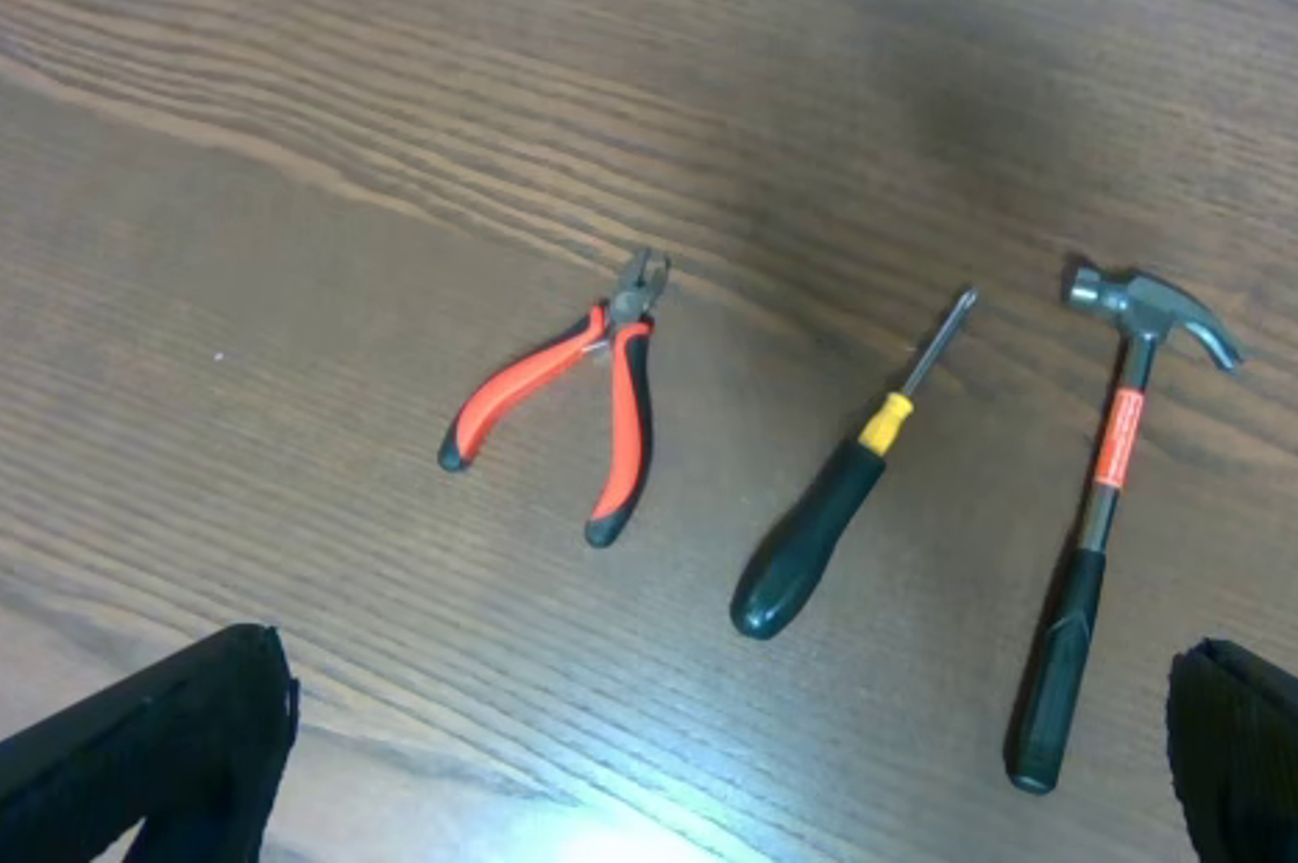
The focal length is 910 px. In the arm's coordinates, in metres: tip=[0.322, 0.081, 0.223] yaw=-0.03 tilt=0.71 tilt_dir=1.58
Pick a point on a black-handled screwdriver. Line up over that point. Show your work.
Black-handled screwdriver: pixel (786, 569)
Where the gripper would land: (749, 625)
Error right in the picture ≈ 0.012 m
Error up in the picture ≈ 0.018 m
Picture right, in the arm's axes = (cos(yaw), sin(yaw)) = (cos(-0.03), sin(-0.03)) = (1.000, -0.030)
Picture up, in the arm's axes = (-sin(yaw), cos(yaw)) = (0.030, 1.000)
Move = error right × picture right + error up × picture up = 0.012 × (1.000, -0.030) + 0.018 × (0.030, 1.000) = (0.013, 0.018) m
Goal = tip + move = (0.322, 0.081) + (0.013, 0.018) = (0.335, 0.099) m
Length of the move = √(0.013² + 0.018²) = 0.022 m
Lined up before moving (within 0.02 m)? 0.022 ≥ 0.02, so no
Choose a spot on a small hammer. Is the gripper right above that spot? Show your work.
Small hammer: pixel (1137, 302)
Where the gripper would land: (749, 625)
Error right in the picture ≈ 0.143 m
Error up in the picture ≈ 0.115 m
Picture right, in the arm's axes = (cos(yaw), sin(yaw)) = (cos(-0.03), sin(-0.03)) = (1.000, -0.030)
Picture up, in the arm's axes = (-sin(yaw), cos(yaw)) = (0.030, 1.000)
Move = error right × picture right + error up × picture up = 0.143 × (1.000, -0.030) + 0.115 × (0.030, 1.000) = (0.146, 0.111) m
Goal = tip + move = (0.322, 0.081) + (0.146, 0.111) = (0.468, 0.192) m
Length of the move = √(0.146² + 0.111²) = 0.183 m
Lined up (within 0.02 m)? 0.183 ≥ 0.02, so no
